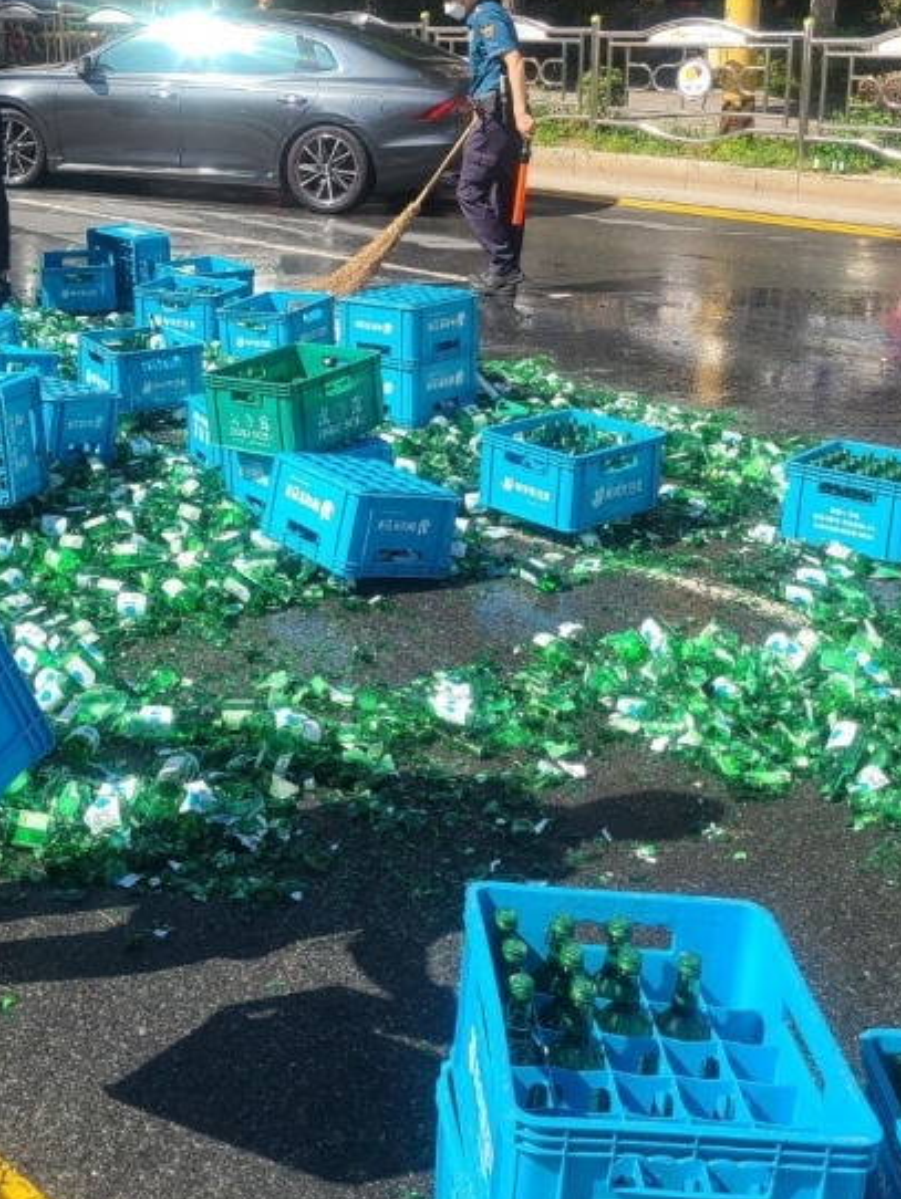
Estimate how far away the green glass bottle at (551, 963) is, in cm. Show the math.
Edge pixels: (570, 913), (547, 993)
True span ≈ 13.5 cm
Apparent span = √((570 - 547)² + (993 - 913)²) = 83 px
Focal length ≈ 1750 px
Distance = focal length · true span / apparent span = 1750 · 13.5 / 83 = 284.6 cm
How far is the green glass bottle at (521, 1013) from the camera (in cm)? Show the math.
Edge pixels: (517, 971), (526, 1065)
True span ≈ 14.7 cm
Apparent span = √((526 - 517)² + (1065 - 971)²) = 94 px
Distance = focal length · true span / apparent span = 1750 · 14.7 / 94 = 273.7 cm
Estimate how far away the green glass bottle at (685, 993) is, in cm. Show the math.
Edge pixels: (682, 952), (692, 1041)
True span ≈ 14.6 cm
Apparent span = √((692 - 682)² + (1041 - 952)²) = 90 px
Distance = focal length · true span / apparent span = 1750 · 14.6 / 90 = 283.9 cm
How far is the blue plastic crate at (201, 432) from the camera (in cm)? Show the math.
Edge pixels: (189, 395), (212, 470)
True span ≈ 31.6 cm
Apparent span = √((212 - 189)² + (470 - 395)²) = 78 px
Distance = focal length · true span / apparent span = 1750 · 31.6 / 78 = 709.0 cm
